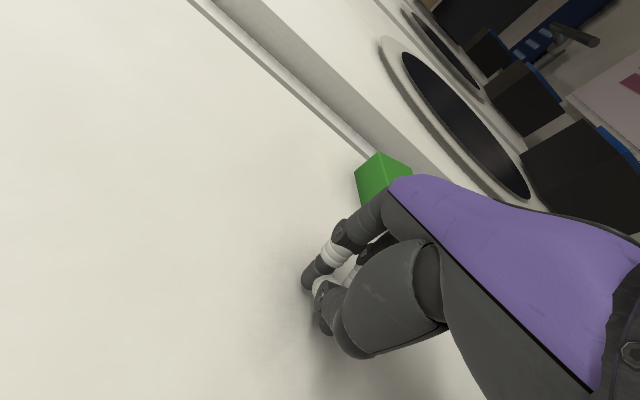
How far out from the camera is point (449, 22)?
3335 mm

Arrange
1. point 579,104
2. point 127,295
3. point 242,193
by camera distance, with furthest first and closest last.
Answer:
point 579,104
point 242,193
point 127,295

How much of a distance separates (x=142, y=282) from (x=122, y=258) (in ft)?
0.046

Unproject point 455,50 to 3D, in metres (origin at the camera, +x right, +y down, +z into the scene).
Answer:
(0.931, -1.027, 1.922)

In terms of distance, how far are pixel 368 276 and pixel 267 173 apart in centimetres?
14.0

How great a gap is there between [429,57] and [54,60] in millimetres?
1171

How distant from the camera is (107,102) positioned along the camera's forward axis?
16.2 cm

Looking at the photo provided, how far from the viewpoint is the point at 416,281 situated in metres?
0.079

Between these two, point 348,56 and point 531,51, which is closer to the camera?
point 348,56

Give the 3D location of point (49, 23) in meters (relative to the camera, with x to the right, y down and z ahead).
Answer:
(-0.160, -0.104, 0.165)

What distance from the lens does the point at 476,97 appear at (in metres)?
1.255

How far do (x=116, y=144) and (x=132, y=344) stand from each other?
0.337 ft

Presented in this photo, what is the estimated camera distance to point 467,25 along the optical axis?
330.7 cm

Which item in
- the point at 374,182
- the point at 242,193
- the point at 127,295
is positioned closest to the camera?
the point at 127,295

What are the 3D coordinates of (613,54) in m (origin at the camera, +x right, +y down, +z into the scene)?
(1.725, -0.855, 1.645)

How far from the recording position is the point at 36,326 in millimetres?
100

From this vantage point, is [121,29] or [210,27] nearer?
[121,29]

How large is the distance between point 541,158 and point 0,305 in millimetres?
1201

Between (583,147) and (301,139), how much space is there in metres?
0.985

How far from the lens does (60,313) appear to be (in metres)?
0.106

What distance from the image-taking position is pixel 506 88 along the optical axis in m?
1.397

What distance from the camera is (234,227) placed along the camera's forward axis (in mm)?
170

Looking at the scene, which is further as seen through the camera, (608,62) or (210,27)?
(608,62)
